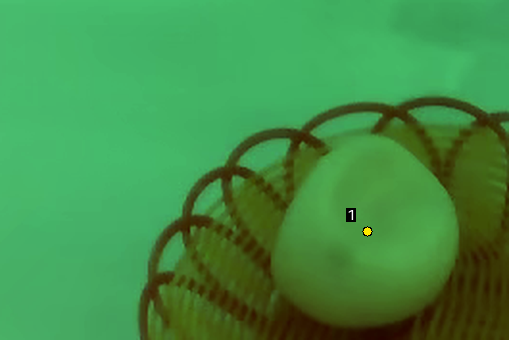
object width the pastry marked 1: 0.056 metres.
